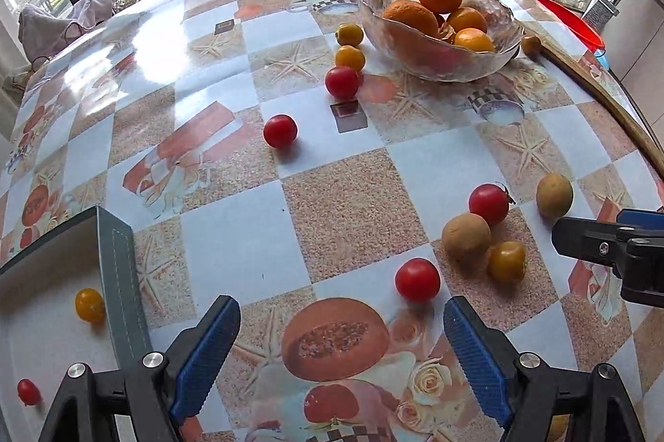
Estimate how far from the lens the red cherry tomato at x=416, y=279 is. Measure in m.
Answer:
roughly 0.132 m
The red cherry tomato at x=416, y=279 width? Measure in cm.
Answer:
roughly 2.1 cm
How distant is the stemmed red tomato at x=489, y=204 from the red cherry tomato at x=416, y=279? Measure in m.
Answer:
roughly 0.057 m
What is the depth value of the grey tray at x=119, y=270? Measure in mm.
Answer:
roughly 132 mm
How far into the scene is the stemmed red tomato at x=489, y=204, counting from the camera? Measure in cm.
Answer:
roughly 14.2 cm
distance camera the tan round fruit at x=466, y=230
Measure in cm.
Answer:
roughly 13.6 cm
